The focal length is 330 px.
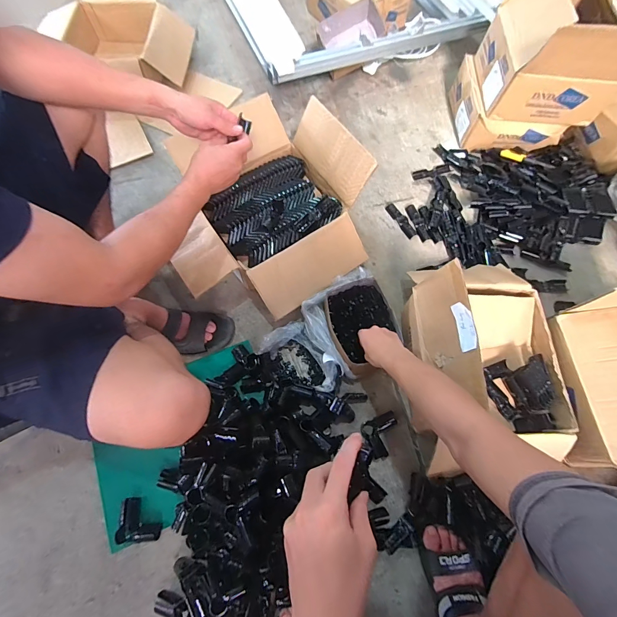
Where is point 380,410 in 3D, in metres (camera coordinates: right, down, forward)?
(0.169, 0.238, 0.777)

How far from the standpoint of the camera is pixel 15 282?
35.9 cm

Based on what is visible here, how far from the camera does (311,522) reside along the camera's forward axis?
301 millimetres

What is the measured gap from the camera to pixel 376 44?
1060 mm

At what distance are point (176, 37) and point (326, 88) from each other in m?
0.539

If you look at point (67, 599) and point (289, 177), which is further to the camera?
point (289, 177)

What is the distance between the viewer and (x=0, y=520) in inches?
27.02

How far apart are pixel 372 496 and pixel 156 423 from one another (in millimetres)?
511

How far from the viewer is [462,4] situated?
118.2cm

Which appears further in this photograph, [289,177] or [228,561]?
[289,177]

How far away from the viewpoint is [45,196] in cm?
60.3

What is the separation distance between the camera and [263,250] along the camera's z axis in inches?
32.58

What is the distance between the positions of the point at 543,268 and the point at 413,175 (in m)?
0.467

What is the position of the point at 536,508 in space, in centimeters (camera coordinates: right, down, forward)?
(21.4, 18.8, 31.1)

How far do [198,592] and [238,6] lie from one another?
5.491ft

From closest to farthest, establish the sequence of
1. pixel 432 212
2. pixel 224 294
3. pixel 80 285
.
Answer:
pixel 80 285 < pixel 224 294 < pixel 432 212

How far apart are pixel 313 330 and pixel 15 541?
748mm

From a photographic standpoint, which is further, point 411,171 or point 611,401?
point 411,171

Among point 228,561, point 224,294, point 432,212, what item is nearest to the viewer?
point 228,561

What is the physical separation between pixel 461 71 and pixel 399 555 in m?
1.374

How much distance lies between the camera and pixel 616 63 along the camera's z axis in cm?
79.2

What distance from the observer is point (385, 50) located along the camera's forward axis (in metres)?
1.088

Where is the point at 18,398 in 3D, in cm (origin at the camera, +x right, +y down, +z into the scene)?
(-39.6, 12.2, 45.2)
